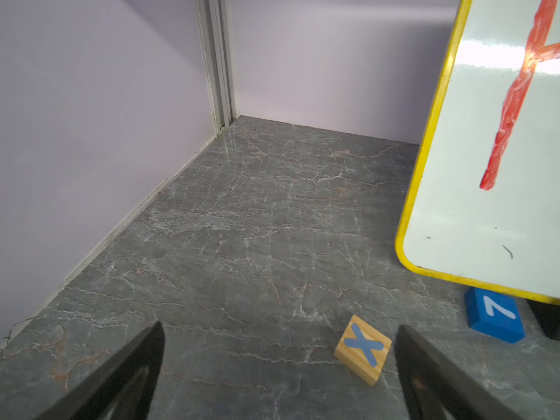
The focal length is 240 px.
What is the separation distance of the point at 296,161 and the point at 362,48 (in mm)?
185

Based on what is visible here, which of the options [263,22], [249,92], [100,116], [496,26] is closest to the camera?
[496,26]

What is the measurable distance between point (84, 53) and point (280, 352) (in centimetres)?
32.2

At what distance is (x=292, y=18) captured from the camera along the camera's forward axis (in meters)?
0.359

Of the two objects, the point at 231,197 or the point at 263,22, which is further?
the point at 263,22

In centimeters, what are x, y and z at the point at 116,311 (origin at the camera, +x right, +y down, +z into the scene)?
(-13.8, 8.0, 19.4)

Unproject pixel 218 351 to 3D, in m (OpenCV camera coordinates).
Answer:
(-0.046, 0.100, 0.177)

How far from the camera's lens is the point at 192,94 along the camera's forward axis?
382 mm

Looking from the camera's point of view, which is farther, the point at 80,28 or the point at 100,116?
the point at 100,116

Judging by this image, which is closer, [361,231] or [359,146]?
[361,231]

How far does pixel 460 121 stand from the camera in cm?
17.0

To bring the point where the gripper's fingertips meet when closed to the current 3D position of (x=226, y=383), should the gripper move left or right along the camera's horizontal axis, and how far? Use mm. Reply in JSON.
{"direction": "left", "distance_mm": 34}

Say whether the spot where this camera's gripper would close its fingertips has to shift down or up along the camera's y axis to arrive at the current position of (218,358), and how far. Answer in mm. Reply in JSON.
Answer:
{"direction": "down", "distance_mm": 54}

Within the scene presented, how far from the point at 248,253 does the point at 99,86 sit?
23.7 cm

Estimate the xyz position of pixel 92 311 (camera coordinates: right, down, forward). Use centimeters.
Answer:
(-15.9, 8.0, 19.4)

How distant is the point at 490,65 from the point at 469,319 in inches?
6.97

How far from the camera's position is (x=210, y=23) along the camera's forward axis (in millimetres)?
370

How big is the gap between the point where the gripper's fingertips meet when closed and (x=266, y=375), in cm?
9.5

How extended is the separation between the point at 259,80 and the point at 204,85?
0.099m

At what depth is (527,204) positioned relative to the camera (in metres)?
0.180

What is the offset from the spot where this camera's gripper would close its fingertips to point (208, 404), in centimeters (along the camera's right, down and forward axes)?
(-4.4, 7.1, 5.9)

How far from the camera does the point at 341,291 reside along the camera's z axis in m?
0.214

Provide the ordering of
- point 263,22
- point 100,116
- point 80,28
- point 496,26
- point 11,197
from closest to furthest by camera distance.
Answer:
point 496,26 → point 11,197 → point 80,28 → point 100,116 → point 263,22

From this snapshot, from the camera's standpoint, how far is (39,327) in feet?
0.600

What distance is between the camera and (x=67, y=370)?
0.164 metres

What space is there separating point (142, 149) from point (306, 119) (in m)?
0.279

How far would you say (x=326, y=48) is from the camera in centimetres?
36.7
